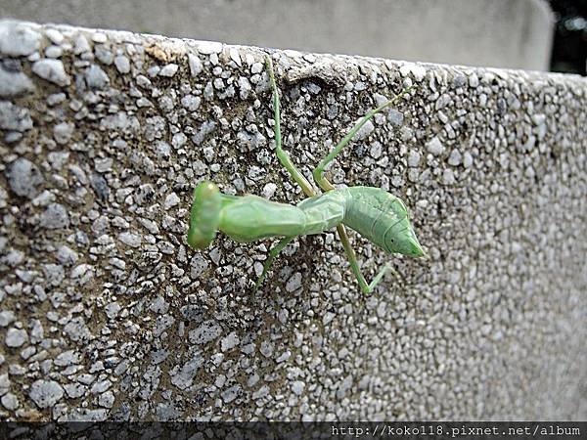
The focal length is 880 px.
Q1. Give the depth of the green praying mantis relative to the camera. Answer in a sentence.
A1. I'd say 178 millimeters.

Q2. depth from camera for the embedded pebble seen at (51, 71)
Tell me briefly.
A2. Maybe 159 millimeters.

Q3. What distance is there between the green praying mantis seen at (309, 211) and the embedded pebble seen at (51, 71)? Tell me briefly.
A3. 57 millimeters or so.

